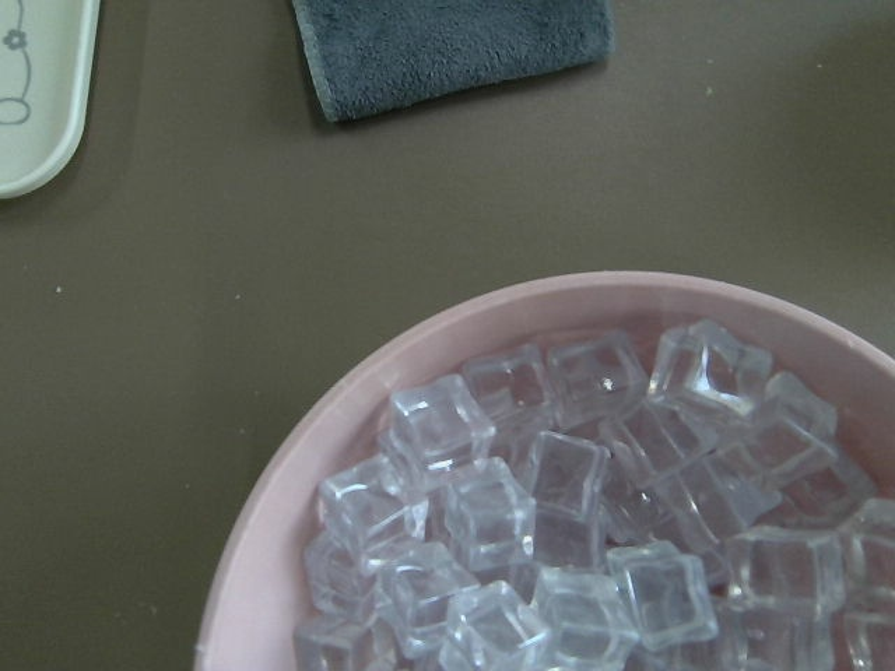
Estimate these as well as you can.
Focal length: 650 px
<question>What's the distance from my viewpoint to the ice at pixel (374, 509)?</question>
<answer>about 7 in</answer>
<question>Ignore everything else; how wide is the ice at pixel (374, 509)?</question>
<answer>about 1 in</answer>
